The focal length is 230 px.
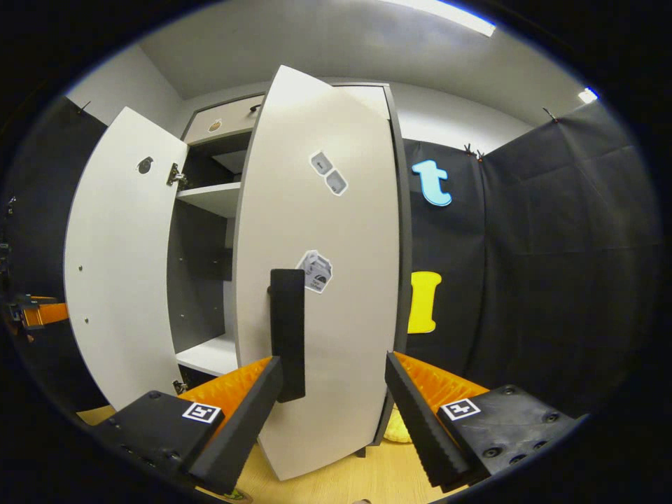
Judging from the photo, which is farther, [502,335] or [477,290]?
[477,290]

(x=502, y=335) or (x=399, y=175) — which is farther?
(x=502, y=335)

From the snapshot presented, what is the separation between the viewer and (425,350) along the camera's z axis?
3.337 ft

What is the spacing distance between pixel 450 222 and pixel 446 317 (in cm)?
57.2

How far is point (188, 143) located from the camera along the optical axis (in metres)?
0.411

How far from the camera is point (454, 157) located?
45.41 inches

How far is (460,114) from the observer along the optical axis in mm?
1287

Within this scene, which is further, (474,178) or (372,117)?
(474,178)

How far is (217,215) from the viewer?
60.0 cm

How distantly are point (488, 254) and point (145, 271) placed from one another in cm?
140.6

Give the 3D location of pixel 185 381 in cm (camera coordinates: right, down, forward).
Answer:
(-37.9, 37.1, 37.9)

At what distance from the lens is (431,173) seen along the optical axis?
1128 millimetres

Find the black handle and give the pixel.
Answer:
(288,330)

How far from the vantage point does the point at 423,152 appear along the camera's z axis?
45.67 inches

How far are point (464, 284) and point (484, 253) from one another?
0.240 meters

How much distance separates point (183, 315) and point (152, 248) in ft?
0.683

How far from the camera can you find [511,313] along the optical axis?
0.763 meters

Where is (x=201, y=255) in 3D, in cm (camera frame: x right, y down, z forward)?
(-36.4, 0.8, 53.0)
